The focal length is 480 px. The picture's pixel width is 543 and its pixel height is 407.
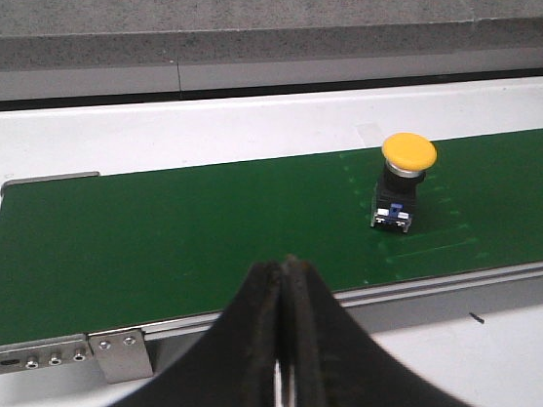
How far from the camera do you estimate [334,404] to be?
65 millimetres

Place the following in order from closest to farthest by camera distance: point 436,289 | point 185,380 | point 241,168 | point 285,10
point 185,380 → point 436,289 → point 241,168 → point 285,10

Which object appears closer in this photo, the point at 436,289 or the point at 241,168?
the point at 436,289

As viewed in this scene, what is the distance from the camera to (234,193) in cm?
40.8

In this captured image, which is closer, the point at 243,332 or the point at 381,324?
the point at 243,332

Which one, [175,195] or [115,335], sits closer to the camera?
[115,335]

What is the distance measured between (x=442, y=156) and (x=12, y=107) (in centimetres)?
50.1

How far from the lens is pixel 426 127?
595mm

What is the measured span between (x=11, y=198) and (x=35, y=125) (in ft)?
0.66

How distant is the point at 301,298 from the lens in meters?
0.10

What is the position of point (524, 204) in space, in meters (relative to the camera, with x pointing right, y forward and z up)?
(0.218, 0.411, -0.001)

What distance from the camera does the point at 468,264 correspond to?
0.36m

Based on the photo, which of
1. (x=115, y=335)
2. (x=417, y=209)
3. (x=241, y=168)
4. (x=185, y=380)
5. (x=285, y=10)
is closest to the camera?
(x=185, y=380)

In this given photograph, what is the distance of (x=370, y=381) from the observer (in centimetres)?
7.0

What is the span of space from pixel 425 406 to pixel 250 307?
3.9 cm

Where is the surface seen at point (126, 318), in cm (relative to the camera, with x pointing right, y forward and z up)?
(-9.7, 32.6, -7.6)

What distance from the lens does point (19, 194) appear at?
39.9 centimetres

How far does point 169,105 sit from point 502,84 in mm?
463

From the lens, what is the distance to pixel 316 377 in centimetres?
7.3

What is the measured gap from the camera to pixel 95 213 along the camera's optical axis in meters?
0.39

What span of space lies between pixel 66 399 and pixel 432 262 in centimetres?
28.8

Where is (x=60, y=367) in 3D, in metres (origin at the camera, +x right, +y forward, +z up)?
(-0.160, 0.375, -0.124)

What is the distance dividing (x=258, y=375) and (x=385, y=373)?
0.062 feet
